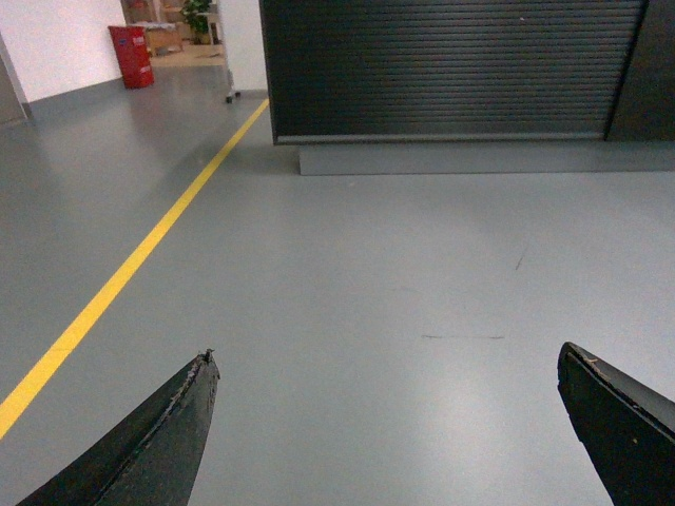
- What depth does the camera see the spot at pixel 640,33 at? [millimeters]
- around 1513 millimeters
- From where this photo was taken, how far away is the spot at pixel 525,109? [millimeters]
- around 1648 millimeters
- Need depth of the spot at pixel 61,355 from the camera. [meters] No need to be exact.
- around 0.92 meters
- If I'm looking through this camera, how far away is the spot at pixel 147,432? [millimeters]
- around 73 millimeters
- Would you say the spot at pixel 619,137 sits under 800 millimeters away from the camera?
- no
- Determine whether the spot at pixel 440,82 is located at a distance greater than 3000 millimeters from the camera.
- no
